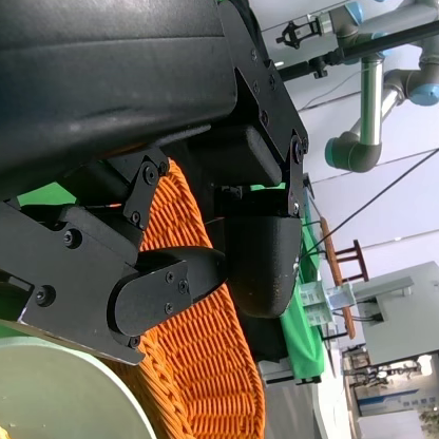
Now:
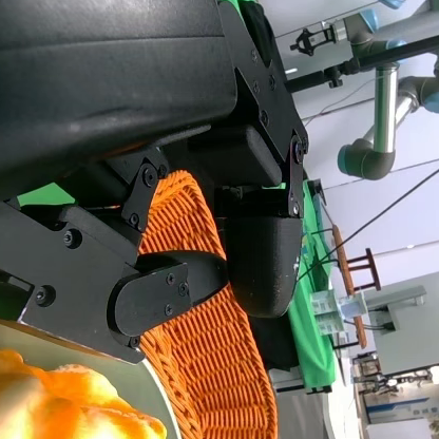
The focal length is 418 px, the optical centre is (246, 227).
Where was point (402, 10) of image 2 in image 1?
[387, 2]
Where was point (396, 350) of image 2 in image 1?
[384, 341]
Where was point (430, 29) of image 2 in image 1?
[414, 21]
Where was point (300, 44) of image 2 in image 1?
[286, 37]
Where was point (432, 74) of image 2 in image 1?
[417, 67]
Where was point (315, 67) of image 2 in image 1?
[300, 58]
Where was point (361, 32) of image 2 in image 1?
[346, 24]
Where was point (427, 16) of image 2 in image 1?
[412, 9]
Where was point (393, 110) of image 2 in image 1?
[379, 102]
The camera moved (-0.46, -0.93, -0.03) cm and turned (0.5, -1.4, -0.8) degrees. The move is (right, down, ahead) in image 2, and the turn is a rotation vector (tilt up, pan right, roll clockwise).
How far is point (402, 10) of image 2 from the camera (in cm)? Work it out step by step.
Same point in image 1: (387, 2)
Lens distortion: small
Corrected for the turn = (387, 2) rotated by (-0.5, 1.4, 0.8) degrees = (401, 7)
Parallax in y = 7 - 10 = -3 px, too small to triangulate
Estimated depth ~ 149.4 cm
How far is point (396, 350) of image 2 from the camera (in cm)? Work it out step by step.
Same point in image 1: (384, 341)
Lens distortion: small
Corrected for the turn = (384, 341) rotated by (-0.5, 1.4, 0.8) degrees = (394, 348)
Parallax in x = 394 - 396 = -2 px, too small to triangulate
Estimated depth ~ 124.7 cm
